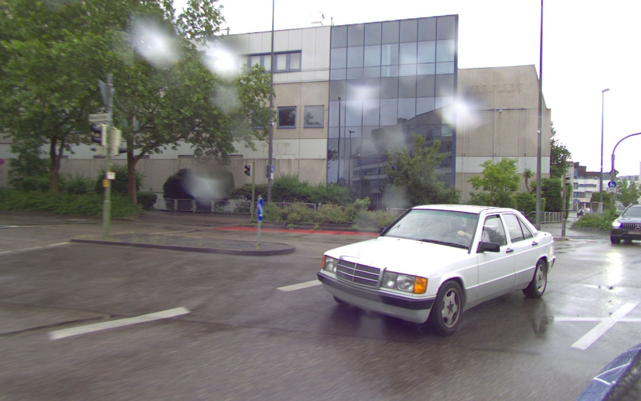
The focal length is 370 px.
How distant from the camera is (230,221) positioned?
19.9 meters

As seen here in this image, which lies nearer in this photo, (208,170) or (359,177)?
(208,170)

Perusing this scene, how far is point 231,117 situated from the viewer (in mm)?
22841

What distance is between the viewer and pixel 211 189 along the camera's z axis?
87.1 ft

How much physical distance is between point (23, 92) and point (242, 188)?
13175mm

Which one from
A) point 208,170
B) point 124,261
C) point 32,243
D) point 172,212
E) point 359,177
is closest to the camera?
point 124,261

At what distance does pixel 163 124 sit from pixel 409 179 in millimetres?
14705

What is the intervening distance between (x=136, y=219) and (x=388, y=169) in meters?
15.1

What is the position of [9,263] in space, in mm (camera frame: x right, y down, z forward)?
(-6030, 1176, 7019)

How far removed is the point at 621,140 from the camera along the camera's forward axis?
896 inches

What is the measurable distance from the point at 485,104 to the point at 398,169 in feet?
69.2

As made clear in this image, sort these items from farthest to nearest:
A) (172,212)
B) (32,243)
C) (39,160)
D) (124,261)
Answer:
(39,160), (172,212), (32,243), (124,261)

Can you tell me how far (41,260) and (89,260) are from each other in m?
0.90

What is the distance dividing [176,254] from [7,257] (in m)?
3.35

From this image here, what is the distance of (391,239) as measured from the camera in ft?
16.8

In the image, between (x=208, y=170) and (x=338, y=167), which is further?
(x=338, y=167)

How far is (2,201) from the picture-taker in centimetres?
2272

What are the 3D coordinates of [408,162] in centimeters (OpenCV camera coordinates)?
(534, -222, 2298)

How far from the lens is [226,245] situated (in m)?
9.12

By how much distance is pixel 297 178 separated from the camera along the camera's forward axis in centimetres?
3116

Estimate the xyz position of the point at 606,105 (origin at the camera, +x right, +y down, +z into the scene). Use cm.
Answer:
(2726, -870, 3654)

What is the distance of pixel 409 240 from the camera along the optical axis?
16.3ft
